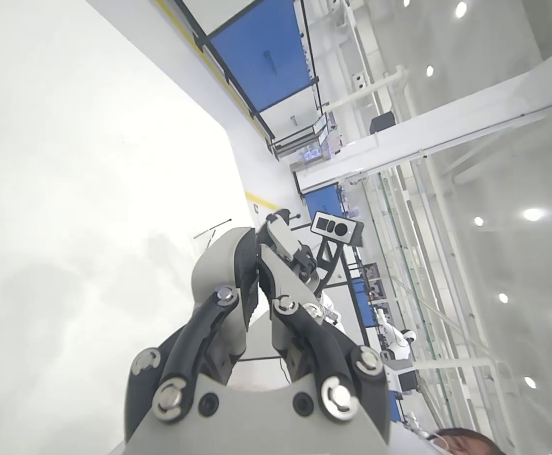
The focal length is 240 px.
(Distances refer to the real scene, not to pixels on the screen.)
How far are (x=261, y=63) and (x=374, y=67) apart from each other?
2659mm

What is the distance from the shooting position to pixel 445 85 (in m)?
3.114

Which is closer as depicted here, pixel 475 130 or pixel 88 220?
pixel 88 220

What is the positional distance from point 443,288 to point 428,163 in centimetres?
208.6

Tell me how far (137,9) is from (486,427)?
667.4 centimetres

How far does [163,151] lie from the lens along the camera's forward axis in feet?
1.341

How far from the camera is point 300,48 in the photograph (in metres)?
2.220

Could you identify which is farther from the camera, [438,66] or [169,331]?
[438,66]

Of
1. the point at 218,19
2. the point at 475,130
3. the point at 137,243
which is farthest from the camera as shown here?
the point at 475,130

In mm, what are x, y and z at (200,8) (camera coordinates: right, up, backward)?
(-554, 1600, -1689)

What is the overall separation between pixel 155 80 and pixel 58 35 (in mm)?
176

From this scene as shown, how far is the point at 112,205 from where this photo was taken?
0.279m

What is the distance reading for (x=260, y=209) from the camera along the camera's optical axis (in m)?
2.426

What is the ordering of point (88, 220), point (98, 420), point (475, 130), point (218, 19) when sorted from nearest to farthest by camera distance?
point (98, 420)
point (88, 220)
point (218, 19)
point (475, 130)

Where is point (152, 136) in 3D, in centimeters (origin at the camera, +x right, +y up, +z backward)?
(-21.6, 15.9, -39.1)

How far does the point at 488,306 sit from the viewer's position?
3.370 meters

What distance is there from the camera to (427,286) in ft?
13.615

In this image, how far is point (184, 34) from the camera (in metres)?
1.778

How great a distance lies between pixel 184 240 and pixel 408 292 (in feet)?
15.496

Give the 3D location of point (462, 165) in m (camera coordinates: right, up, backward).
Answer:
(2.490, 0.832, -3.344)

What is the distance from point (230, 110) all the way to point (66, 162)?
234.1 centimetres

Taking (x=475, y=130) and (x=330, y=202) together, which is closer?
(x=475, y=130)

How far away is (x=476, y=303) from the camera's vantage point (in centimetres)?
361.3
